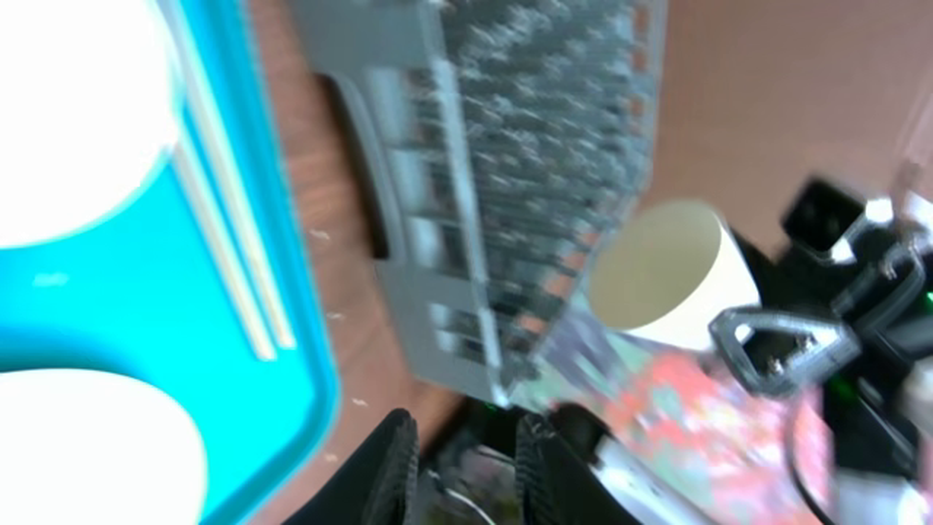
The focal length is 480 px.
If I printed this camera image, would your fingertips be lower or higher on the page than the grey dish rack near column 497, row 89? The fingertips are lower in the camera image.
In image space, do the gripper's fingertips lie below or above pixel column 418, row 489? The gripper's fingertips appear above pixel column 418, row 489 in the picture.
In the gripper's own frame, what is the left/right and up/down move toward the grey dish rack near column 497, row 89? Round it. Move 0.03 metres to the right and 0.02 metres up.
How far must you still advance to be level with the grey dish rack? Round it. 0.41 metres more.
